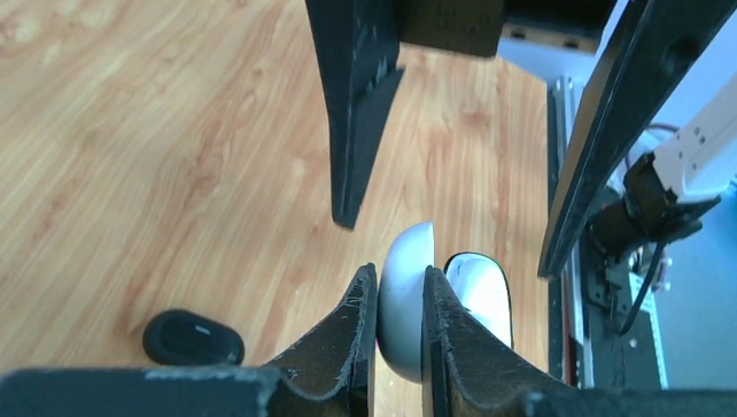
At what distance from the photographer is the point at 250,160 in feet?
1.511

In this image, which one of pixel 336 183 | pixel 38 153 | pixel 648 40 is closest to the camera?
pixel 648 40

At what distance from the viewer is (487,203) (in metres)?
0.559

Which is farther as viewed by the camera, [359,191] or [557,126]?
[557,126]

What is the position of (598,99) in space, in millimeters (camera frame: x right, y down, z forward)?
(66, -31, 137)

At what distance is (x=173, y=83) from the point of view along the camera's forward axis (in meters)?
0.471

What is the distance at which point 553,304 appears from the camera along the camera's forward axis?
524 millimetres

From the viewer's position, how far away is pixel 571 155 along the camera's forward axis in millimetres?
161

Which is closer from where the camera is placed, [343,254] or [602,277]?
[343,254]

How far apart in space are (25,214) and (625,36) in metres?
0.390

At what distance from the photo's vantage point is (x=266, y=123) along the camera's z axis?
49.1 cm

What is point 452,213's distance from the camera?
0.530 meters

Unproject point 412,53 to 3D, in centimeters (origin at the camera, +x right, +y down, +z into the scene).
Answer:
(5.9, -20.2, 64.8)

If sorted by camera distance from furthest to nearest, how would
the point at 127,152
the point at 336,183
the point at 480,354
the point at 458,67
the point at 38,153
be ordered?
the point at 458,67
the point at 127,152
the point at 38,153
the point at 336,183
the point at 480,354

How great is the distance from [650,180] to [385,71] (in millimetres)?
433

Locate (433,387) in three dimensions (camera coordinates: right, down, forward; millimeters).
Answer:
(12, 32, 87)

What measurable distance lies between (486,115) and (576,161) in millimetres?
517

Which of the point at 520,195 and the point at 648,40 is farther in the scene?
the point at 520,195

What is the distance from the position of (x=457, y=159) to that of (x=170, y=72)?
12.31 inches

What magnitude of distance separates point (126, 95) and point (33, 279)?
0.177m

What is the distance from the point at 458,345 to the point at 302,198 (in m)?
0.382

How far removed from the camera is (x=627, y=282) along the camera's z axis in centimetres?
57.5

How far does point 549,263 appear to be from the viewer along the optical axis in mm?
163
